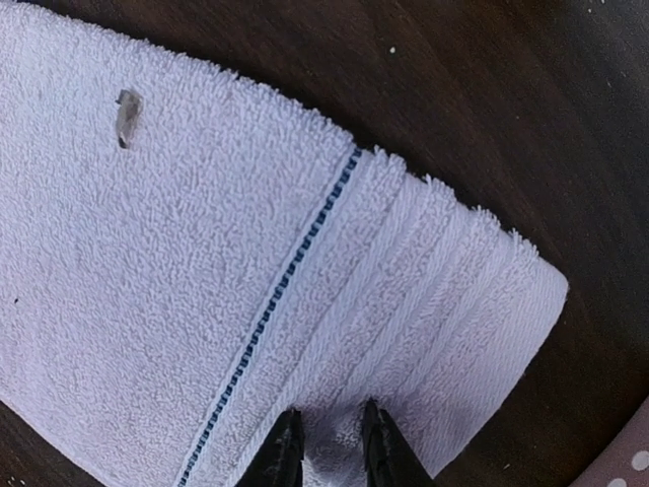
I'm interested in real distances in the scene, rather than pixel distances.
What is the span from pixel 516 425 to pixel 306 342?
0.274 ft

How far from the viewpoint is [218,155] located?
84 millimetres

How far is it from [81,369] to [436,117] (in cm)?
13.9

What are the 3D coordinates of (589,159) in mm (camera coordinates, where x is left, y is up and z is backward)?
(-87, 27, -90)

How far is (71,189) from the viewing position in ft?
0.275

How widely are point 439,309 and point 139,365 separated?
0.090 meters

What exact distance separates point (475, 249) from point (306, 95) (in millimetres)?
61

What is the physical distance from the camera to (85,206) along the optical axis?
0.084 metres

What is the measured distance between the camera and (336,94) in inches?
3.44

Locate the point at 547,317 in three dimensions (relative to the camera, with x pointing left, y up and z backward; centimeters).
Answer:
(-6.9, -2.4, -9.2)

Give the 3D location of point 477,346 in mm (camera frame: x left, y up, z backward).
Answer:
(-43, -31, -91)

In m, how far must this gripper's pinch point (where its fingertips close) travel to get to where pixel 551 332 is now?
0.076

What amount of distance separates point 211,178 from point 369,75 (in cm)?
5.1

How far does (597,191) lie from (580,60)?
0.047 meters

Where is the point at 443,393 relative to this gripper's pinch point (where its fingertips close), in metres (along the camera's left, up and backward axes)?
(-0.032, 0.009, 0.000)

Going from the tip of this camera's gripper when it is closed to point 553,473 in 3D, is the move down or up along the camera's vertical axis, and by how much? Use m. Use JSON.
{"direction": "down", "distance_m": 0.045}

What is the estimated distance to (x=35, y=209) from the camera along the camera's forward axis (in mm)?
84

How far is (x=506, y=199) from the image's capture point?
91 millimetres

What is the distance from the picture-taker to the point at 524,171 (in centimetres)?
9.0

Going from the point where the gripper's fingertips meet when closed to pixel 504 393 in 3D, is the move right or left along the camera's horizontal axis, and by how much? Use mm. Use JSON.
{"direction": "right", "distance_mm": 56}

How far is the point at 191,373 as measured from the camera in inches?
3.55

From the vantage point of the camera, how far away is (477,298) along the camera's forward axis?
0.088m
